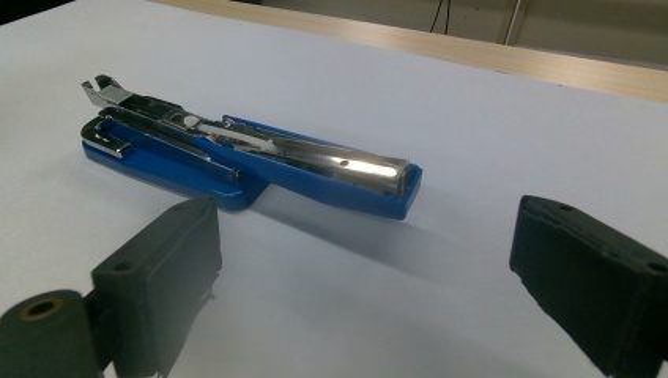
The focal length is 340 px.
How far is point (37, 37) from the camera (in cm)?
37.9
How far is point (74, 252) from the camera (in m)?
0.170
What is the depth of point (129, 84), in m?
0.290
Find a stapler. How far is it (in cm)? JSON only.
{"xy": [202, 156], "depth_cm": 18.5}
